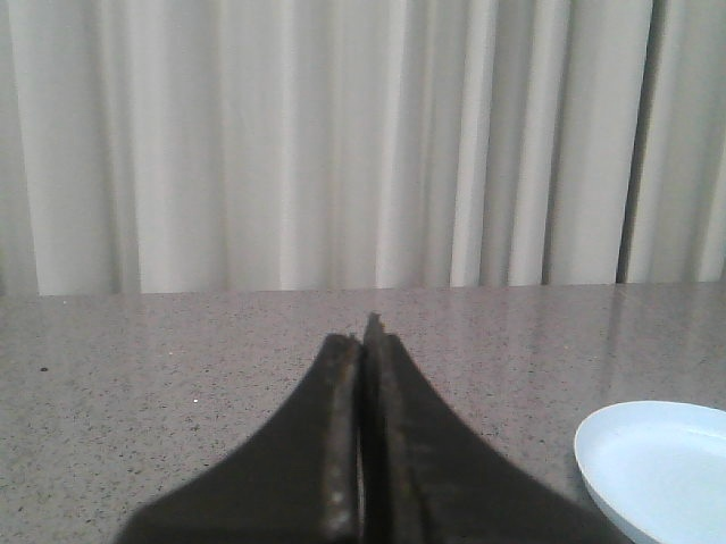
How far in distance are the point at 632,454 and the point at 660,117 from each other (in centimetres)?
52.6

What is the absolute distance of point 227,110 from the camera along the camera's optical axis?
0.709 meters

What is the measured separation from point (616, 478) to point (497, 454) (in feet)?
1.242

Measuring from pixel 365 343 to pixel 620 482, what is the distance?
34.7 cm

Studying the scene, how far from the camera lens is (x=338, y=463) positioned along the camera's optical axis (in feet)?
0.233

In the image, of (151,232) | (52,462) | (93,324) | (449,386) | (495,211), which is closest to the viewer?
(52,462)

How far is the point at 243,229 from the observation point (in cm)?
75.4

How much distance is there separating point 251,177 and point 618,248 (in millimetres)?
535

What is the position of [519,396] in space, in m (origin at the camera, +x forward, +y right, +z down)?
(0.509, 0.141, 0.112)

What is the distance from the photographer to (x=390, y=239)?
2.520ft

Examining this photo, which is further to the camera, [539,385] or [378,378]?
[539,385]

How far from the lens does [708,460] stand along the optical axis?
418 mm

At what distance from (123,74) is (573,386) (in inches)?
24.40

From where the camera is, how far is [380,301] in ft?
2.410

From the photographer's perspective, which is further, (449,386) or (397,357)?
(449,386)

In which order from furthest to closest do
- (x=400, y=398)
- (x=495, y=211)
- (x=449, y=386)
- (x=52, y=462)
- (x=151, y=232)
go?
(x=495, y=211) > (x=151, y=232) > (x=449, y=386) > (x=52, y=462) > (x=400, y=398)

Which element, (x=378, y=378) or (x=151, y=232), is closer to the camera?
(x=378, y=378)

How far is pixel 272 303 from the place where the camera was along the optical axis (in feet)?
2.369

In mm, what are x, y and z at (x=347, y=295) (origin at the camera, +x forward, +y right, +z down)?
(756, -22, 32)

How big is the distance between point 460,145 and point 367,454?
0.683 meters

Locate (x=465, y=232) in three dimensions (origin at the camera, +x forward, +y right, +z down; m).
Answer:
(0.772, 0.142, -0.055)

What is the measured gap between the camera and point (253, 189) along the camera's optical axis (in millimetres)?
734

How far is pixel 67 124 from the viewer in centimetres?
68.2
